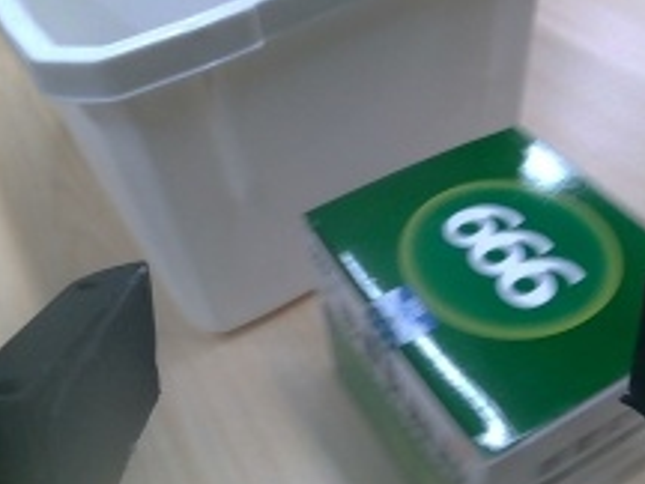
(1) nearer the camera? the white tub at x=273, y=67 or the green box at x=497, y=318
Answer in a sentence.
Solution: Pretty sure it's the green box.
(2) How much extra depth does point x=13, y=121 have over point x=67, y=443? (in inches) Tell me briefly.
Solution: 12.5 inches more distance.
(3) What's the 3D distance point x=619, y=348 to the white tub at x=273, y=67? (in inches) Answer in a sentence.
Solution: I'd say 4.6 inches.
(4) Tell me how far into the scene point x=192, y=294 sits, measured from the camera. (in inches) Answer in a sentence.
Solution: It's 8.8 inches away.
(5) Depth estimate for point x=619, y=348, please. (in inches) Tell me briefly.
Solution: 5.5 inches or so.
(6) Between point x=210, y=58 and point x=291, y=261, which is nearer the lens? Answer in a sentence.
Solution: Point x=210, y=58 is nearer the lens.
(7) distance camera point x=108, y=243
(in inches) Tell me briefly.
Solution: Maybe 11.6 inches.
